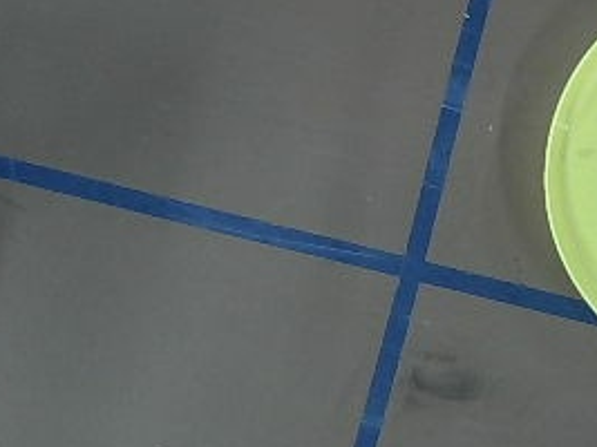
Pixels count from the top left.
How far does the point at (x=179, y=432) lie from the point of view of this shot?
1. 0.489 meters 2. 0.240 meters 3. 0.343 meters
1. 0.489 meters
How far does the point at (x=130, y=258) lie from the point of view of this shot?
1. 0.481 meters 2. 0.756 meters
1. 0.481 meters
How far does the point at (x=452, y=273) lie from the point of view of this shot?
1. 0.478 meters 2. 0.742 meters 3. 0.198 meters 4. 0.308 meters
1. 0.478 meters
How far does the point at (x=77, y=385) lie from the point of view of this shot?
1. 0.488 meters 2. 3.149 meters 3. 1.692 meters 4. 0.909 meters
1. 0.488 meters
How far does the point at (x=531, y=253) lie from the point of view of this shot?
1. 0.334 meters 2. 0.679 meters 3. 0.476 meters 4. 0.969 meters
3. 0.476 meters
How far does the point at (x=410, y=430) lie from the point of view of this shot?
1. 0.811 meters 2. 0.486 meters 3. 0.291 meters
2. 0.486 meters
